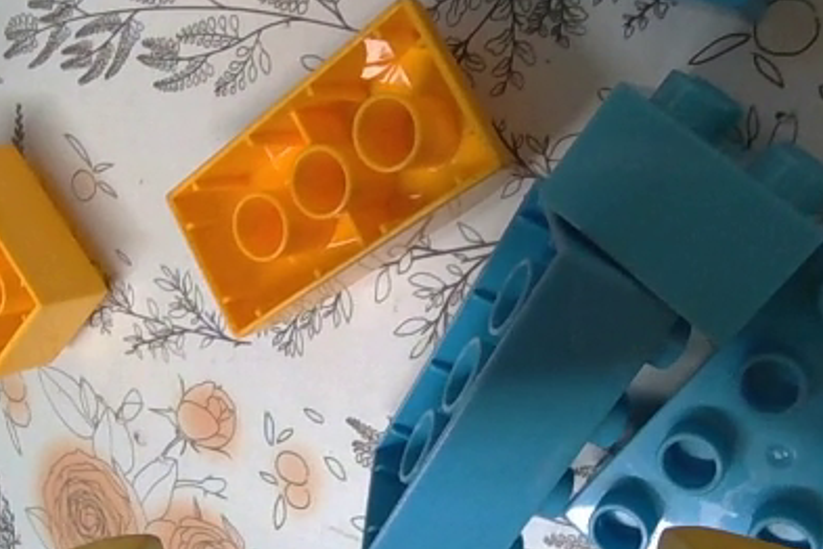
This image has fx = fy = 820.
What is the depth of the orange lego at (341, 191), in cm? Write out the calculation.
Real size ≈ 3.0 cm
Opposite edges: (281, 102), (378, 246)
Size in the image = sqrt((378 - 281)^2 + (246 - 102)^2) = 174 px
Depth = focal length * real size / size in the image = 820 * 3.0 / 174 = 14.1 cm
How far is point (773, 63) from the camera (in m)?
0.12
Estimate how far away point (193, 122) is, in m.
0.18
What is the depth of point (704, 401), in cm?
11.7
